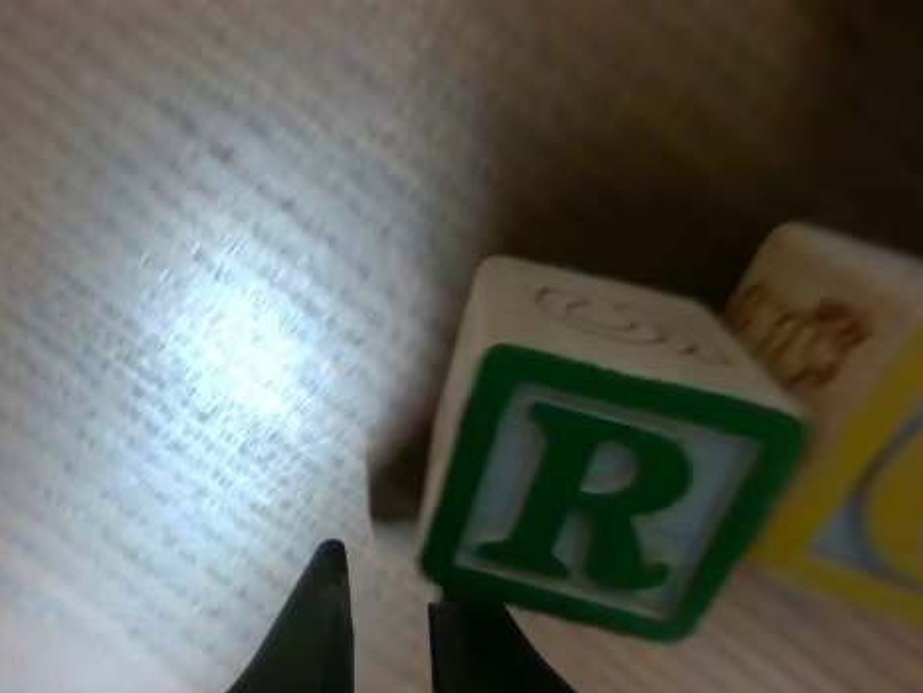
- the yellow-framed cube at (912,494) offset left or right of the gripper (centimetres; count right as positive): 4.9
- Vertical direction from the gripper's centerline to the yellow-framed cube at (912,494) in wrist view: up
